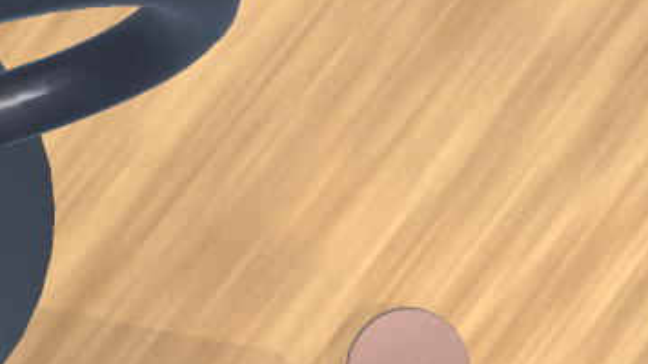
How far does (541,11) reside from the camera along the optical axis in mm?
160

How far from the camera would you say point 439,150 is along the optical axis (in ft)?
0.519

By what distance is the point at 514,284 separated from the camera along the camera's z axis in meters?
0.159

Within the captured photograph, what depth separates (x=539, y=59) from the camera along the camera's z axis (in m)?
0.160

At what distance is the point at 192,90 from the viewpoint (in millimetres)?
154

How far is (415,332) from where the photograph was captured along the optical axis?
0.156 meters

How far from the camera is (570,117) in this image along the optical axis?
0.160 meters

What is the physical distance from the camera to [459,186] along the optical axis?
0.158 meters
